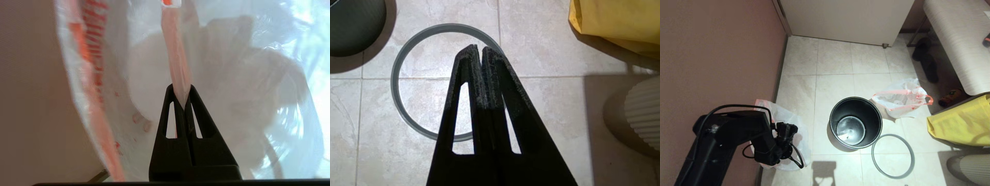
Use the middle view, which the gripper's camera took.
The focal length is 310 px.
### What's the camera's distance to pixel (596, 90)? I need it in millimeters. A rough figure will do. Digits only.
714

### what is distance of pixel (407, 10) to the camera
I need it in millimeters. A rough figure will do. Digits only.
690

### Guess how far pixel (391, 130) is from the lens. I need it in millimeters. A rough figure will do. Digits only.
650

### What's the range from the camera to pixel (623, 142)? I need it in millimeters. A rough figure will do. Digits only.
697

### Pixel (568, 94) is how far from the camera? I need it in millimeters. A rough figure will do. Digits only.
706

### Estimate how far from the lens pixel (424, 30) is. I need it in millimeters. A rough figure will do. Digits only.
688

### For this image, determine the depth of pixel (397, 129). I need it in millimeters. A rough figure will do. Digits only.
652

